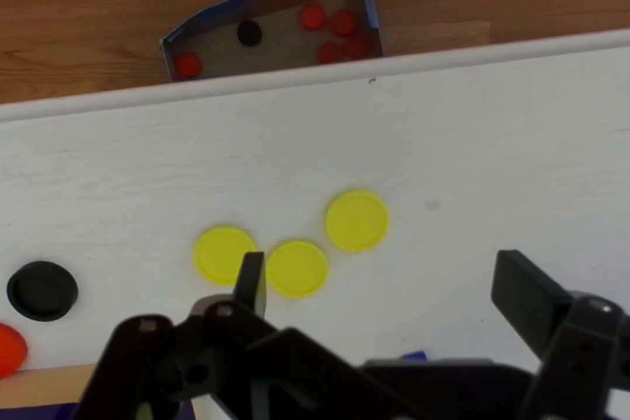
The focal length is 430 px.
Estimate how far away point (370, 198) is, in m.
0.213
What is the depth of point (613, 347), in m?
0.092
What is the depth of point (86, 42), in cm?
76.5
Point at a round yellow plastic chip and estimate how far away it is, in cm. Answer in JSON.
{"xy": [357, 212], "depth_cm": 21.5}
